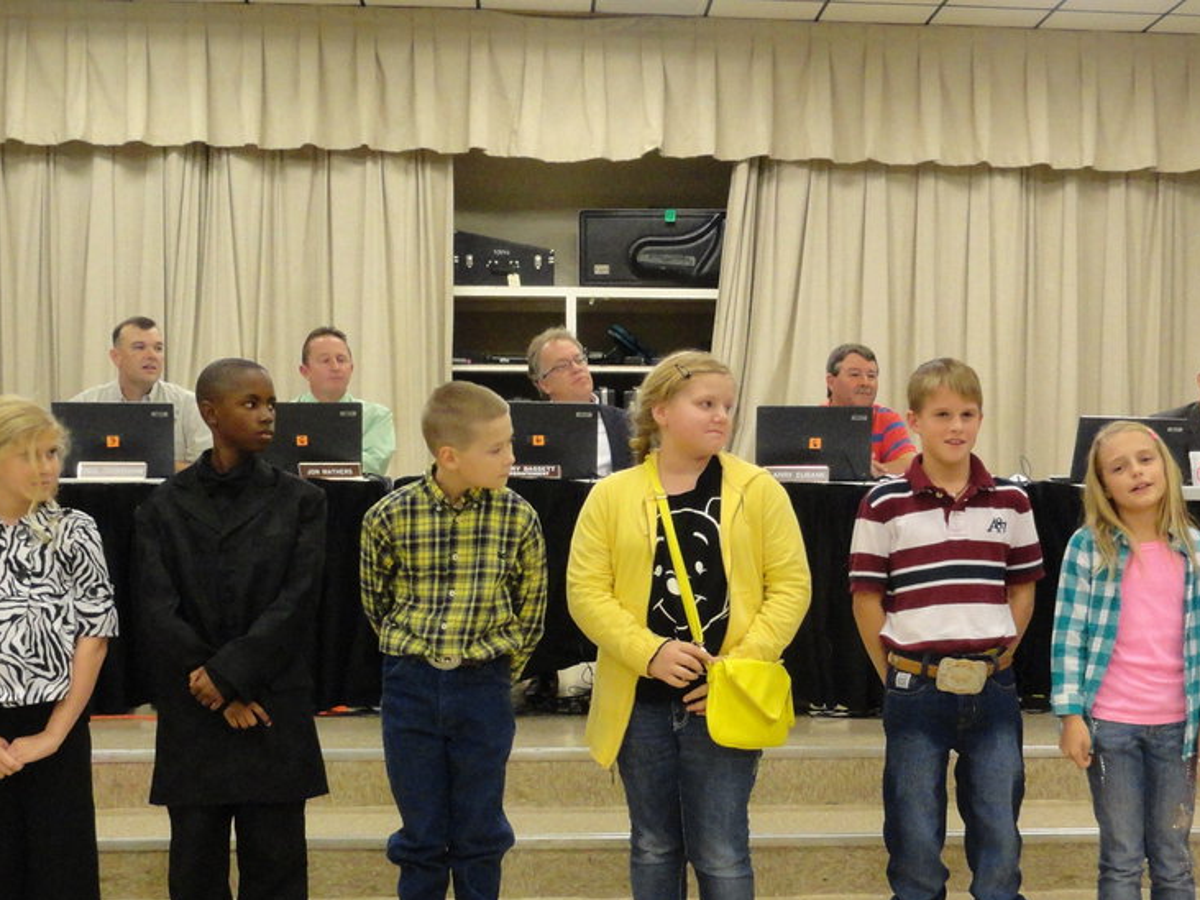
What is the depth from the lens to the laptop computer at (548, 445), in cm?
448.8
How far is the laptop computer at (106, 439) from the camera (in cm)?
442.6
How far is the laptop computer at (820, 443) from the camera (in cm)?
458.2
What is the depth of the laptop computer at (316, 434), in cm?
446.5
